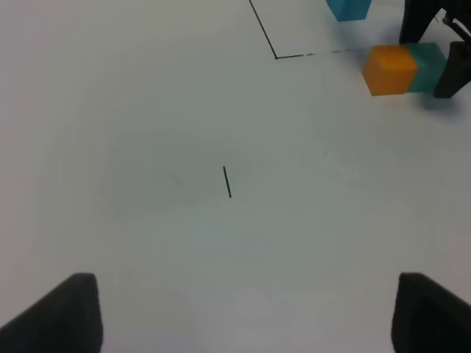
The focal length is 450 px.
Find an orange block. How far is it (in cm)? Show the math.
Position in the image: (390, 70)
Endpoints: (363, 71), (417, 68)
Apparent span = √((417 − 363)² + (71 − 68)²) = 54 px
Physical span ≈ 6.2 cm
Depth = focal length × physical span / apparent span = 450 × 6.2 / 54 = 51.7 cm
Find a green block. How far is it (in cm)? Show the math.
Position in the image: (430, 60)
Endpoints: (426, 43), (427, 92)
Apparent span = √((427 − 426)² + (92 − 43)²) = 49 px
Physical span ≈ 5.5 cm
Depth = focal length × physical span / apparent span = 450 × 5.5 / 49 = 50.5 cm
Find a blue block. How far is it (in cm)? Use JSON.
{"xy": [346, 10], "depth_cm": 58.0}
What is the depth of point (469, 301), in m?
0.38
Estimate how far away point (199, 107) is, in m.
0.49
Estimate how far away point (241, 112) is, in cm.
49.0
